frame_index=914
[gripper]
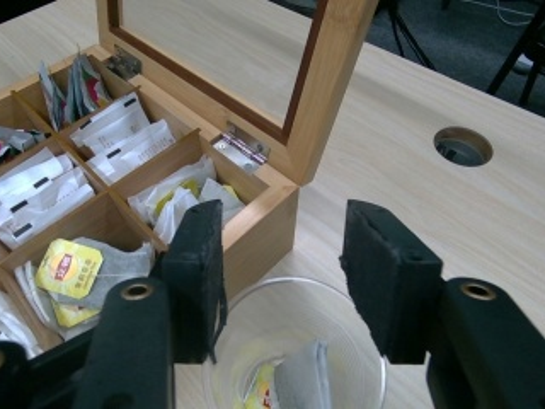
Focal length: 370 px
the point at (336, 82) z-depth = 17.9 cm
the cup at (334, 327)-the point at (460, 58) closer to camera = the cup at (334, 327)
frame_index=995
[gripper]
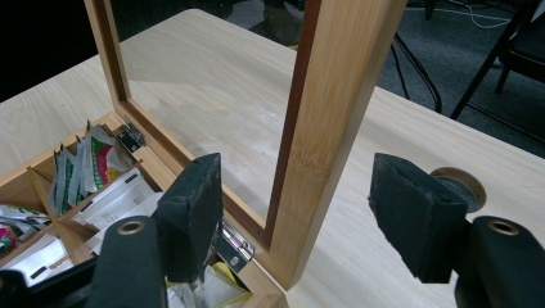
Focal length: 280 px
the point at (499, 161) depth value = 27.4 cm
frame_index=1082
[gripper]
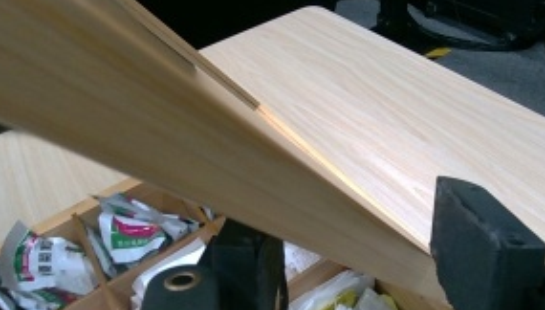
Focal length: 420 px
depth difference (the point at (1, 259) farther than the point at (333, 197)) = 19.2 cm
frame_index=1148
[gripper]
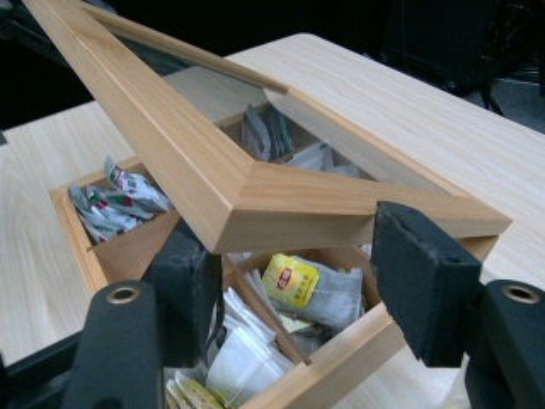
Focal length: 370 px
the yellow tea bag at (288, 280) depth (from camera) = 23.2 cm
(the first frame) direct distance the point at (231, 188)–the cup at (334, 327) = 11.5 cm
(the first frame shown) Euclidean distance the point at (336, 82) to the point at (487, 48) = 168.2 cm
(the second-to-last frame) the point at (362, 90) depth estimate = 48.0 cm
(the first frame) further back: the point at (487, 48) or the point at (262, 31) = the point at (487, 48)
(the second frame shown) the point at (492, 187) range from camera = 25.9 cm
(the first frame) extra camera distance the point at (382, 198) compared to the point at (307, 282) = 4.4 cm
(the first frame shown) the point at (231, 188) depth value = 25.4 cm
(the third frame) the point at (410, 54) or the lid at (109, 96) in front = the lid at (109, 96)
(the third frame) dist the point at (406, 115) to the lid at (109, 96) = 42.1 cm
